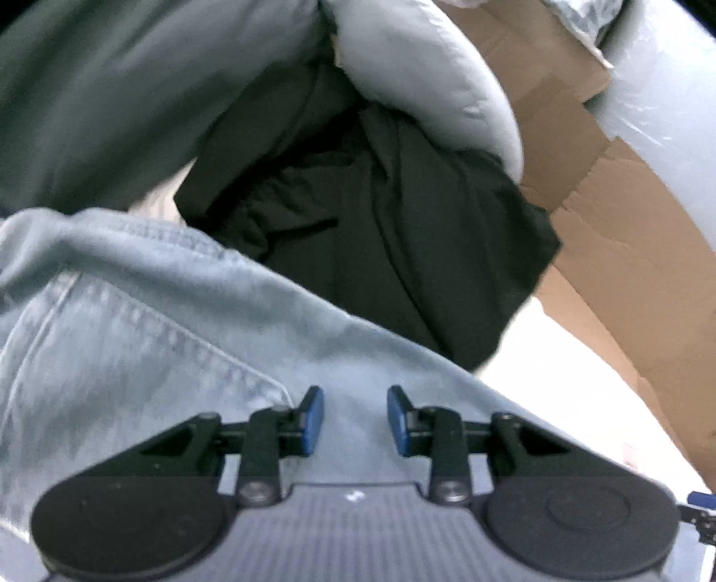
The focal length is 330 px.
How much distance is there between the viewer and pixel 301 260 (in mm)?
193

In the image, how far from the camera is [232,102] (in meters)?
0.189

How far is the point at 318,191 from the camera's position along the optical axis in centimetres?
19.8

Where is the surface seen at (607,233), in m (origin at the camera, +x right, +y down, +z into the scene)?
(0.358, -0.098, 0.366)

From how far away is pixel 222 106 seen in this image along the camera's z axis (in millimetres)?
185

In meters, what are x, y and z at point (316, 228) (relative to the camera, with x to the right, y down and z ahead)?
(-0.029, -0.045, 0.201)

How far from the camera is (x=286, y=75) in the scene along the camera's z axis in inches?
7.77

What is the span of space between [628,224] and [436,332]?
0.387 meters

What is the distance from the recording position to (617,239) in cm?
35.7

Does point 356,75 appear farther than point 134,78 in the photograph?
Yes

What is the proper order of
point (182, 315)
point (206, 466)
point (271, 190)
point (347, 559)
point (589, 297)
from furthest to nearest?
point (589, 297)
point (271, 190)
point (182, 315)
point (206, 466)
point (347, 559)

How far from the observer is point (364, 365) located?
0.514 ft

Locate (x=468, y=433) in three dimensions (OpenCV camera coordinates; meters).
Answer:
(0.031, 0.040, 0.087)

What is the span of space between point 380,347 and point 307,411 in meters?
0.063

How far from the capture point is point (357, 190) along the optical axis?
202mm

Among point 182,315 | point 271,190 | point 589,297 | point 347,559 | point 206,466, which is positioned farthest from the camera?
point 589,297

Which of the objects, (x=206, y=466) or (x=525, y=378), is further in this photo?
(x=525, y=378)

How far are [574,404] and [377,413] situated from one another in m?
0.192

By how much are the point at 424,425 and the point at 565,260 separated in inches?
17.96

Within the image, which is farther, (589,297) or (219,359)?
(589,297)

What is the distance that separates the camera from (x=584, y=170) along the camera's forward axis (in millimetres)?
358

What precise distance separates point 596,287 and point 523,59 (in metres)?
0.348

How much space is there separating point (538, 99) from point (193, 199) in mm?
443
